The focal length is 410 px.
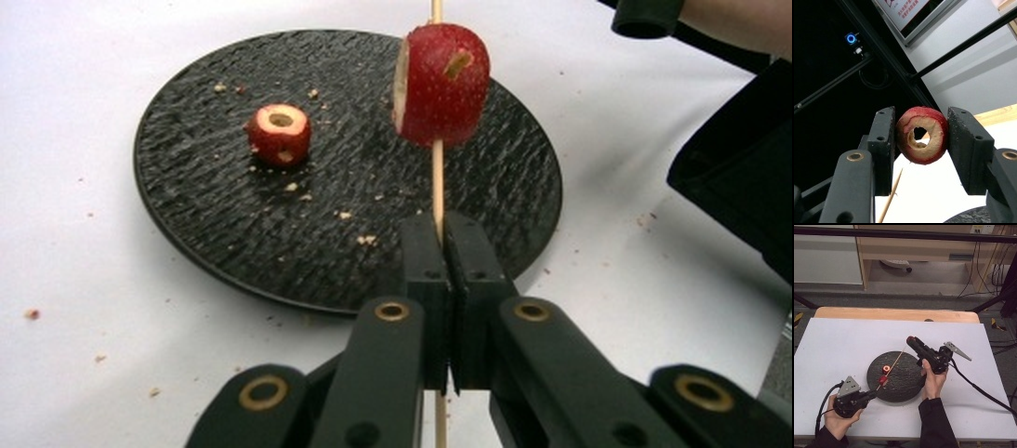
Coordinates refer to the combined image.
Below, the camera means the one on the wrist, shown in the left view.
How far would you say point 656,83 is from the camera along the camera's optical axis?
34.5 centimetres

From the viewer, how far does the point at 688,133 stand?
0.300 meters

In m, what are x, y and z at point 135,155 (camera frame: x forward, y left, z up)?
(0.172, 0.111, 0.029)

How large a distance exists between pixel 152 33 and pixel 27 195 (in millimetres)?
151

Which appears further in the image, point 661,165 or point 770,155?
point 661,165

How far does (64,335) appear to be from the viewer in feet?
0.473

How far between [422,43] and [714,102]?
374mm

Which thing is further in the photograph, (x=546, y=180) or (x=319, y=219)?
(x=546, y=180)

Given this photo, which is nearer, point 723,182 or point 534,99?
point 723,182

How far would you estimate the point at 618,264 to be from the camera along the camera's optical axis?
0.681ft

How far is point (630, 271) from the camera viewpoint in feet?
0.674

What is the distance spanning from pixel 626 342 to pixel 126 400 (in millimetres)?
198

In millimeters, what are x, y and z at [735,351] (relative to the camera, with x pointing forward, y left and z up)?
(184, -155, -58)

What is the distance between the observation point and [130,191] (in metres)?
0.188

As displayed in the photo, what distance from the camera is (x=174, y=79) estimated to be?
20.8cm

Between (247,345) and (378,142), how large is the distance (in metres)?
0.125

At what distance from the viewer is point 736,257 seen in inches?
8.86
